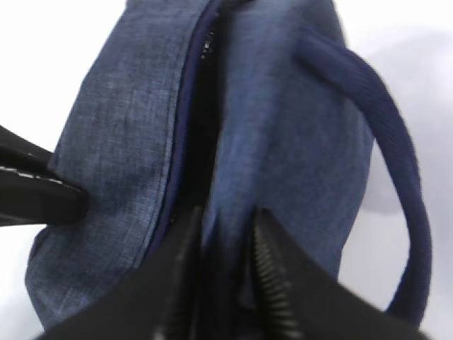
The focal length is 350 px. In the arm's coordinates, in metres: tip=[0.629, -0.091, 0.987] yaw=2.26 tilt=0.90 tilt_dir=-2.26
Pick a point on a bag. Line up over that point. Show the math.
Bag: pixel (265, 127)
Going straight down, the gripper lands at: (224, 230)
Error right in the picture ≈ 0.017 m
Error up in the picture ≈ 0.026 m
Picture right, in the arm's axes = (cos(yaw), sin(yaw)) = (cos(2.26), sin(2.26)) = (-0.636, 0.772)
Picture up, in the arm's axes = (-sin(yaw), cos(yaw)) = (-0.772, -0.636)
Move = error right × picture right + error up × picture up = 0.017 × (-0.636, 0.772) + 0.026 × (-0.772, -0.636) = (-0.031, -0.003) m
Target = tip + move = (0.629, -0.091) + (-0.031, -0.003) = (0.598, -0.094) m
Length of the move = √((-0.031)² + (-0.003)²) = 0.031 m
Lined up before the move (within 0.02 m)? 0.031 ≥ 0.02, so no
